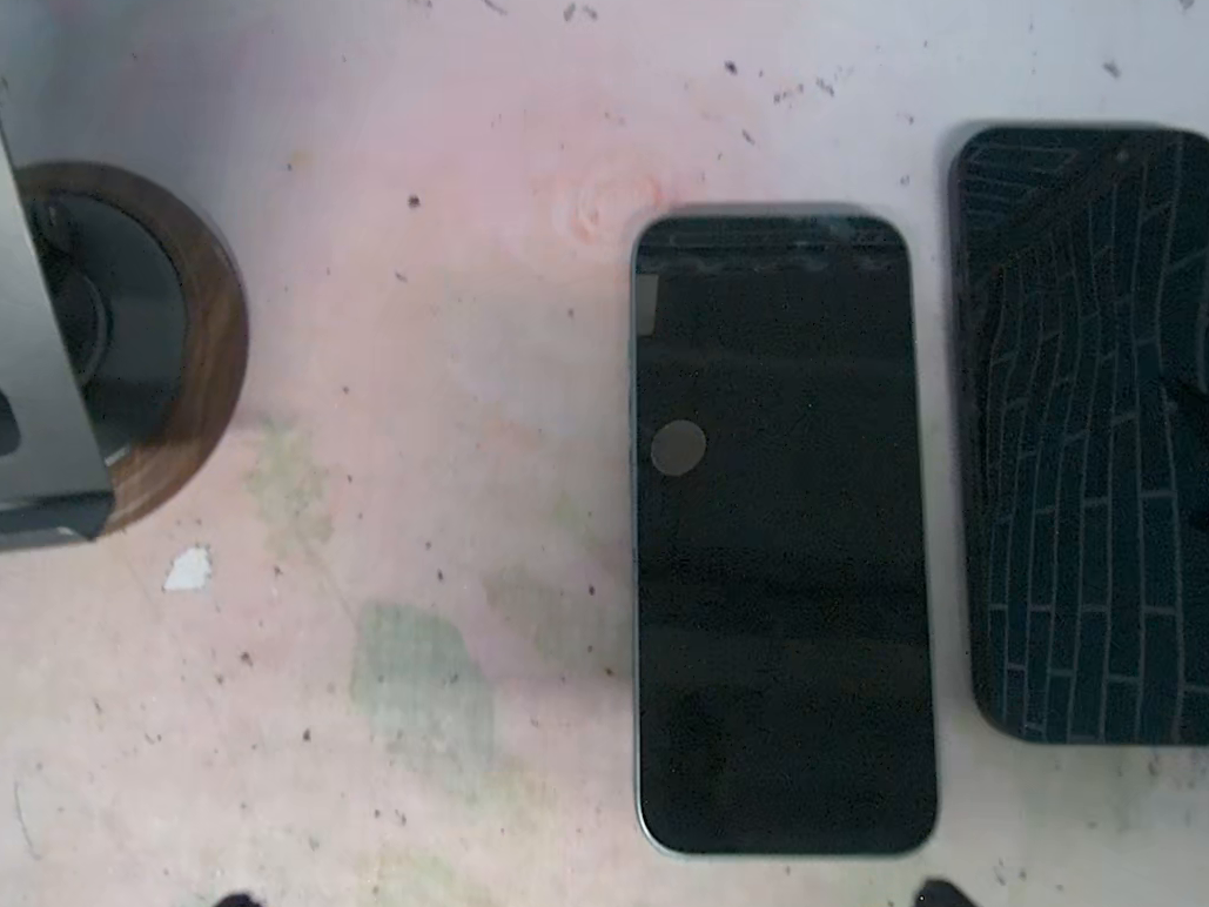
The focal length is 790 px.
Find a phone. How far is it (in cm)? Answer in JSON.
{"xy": [780, 489], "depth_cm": 19.7}
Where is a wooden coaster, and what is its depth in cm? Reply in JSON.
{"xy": [169, 455], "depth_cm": 19.6}
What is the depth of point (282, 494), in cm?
20.1
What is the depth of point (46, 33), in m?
0.220
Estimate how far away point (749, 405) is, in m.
0.200
